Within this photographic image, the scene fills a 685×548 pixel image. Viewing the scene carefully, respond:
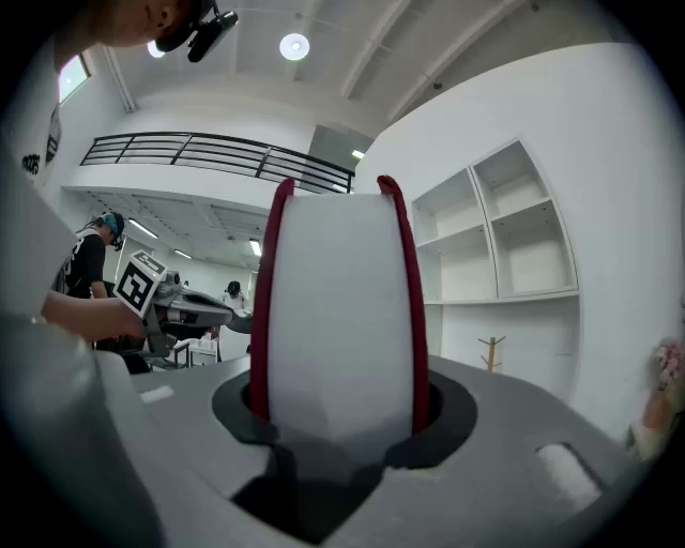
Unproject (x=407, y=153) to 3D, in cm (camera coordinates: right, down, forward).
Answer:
(63.2, -117.2, 134.0)

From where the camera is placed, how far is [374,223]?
0.079m

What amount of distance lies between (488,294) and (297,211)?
0.952 m

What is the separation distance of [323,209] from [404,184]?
1.601 m

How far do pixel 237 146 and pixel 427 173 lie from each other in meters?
2.901

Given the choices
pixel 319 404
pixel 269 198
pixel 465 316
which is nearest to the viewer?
pixel 319 404

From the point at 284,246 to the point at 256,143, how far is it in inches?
126.48

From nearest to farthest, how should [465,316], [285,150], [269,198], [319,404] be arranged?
[319,404] < [465,316] < [269,198] < [285,150]

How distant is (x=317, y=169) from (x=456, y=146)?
223.0cm

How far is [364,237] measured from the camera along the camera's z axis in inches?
2.99

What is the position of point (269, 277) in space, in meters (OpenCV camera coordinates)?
(-0.032, 0.003, 0.067)

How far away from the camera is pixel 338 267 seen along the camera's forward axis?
2.76 inches

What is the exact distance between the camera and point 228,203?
1795mm

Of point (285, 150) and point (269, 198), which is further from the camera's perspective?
point (285, 150)

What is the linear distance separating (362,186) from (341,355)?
2.514 m

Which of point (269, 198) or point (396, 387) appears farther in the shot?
point (269, 198)

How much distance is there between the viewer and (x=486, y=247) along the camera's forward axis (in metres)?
0.681

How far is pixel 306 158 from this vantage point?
239.5 centimetres

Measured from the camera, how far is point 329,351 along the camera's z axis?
0.060 meters

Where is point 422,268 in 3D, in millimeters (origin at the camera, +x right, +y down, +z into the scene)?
(444, -19, 862)

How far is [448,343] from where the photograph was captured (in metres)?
0.806

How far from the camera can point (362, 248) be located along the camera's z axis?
7.4 cm
